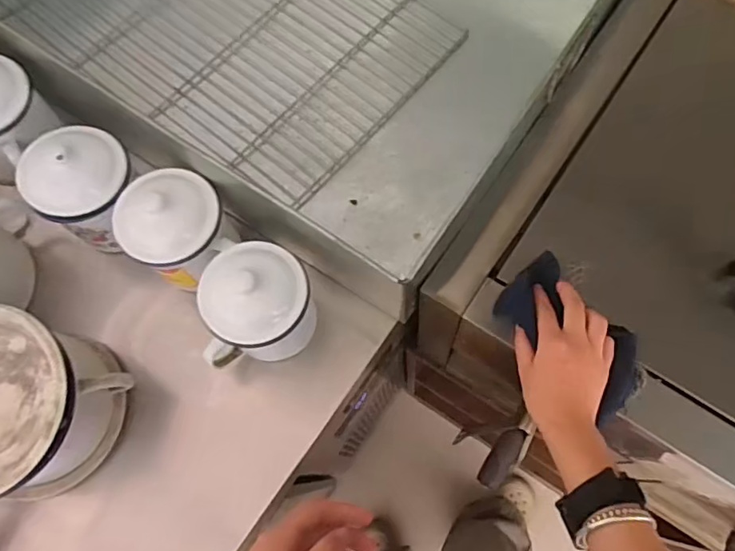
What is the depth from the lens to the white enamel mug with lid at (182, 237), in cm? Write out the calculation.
Opposite edges: (128, 185), (214, 256)
Actual size across the line of sight ≈ 12.1 cm
Size in the image = √((214 - 128)² + (256 - 185)²) = 112 px
Focal length ≈ 560 px
Depth = focal length × actual size / size in the image = 560 × 12.1 / 112 = 60.5 cm
